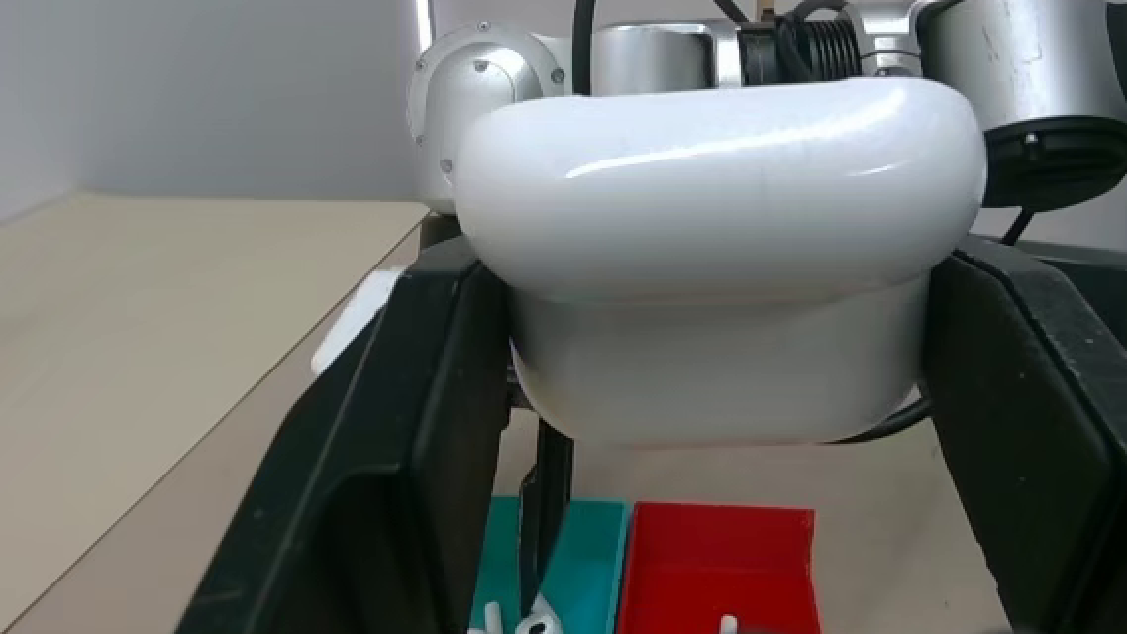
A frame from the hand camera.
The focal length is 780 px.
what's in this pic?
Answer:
A wrist camera view of black gripper jaws around a rounded, glossy white object, with open trays and silver robot arm parts behind it.
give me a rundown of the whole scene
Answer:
Two black jaws on either side hold a smooth, rounded white object that fills much of the view. Below and beyond it, a teal tray and a red tray sit side by side on a beige surface, with some small white items in them. Silver and white robot arm parts with black cables are at the top, in front of a grey wall.
Compared to 2 cm, is the case located at column 716, row 230 wider? (yes/no)
Answer:
Yes
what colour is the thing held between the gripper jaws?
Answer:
It's glossy white.
